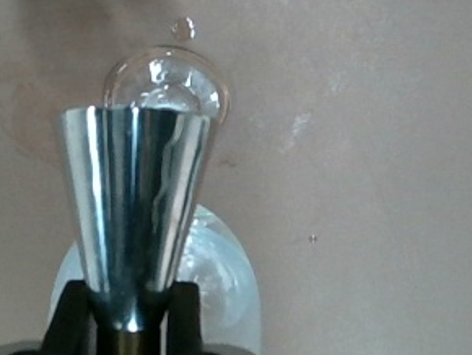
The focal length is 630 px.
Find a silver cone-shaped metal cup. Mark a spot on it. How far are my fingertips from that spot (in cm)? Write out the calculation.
Where the fingertips would meet: at (130, 343), depth: about 16.4 cm
Silver cone-shaped metal cup: at (134, 158), depth: about 13.7 cm
Ahead = object depth - fingertip depth = 13.7 - 16.4 = -2.7 cm
Right of the fingertips: about 0.3 cm
Down from the fingertips: about -5.0 cm
Distance = sqrt(ahead^2 + right^2 + down^2) = sqrt((-2.7)^2 + 0.3^2 + (-5.0)^2) = 5.7 cm
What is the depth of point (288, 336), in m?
0.457
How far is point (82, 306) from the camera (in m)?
0.146
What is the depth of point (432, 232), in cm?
39.7
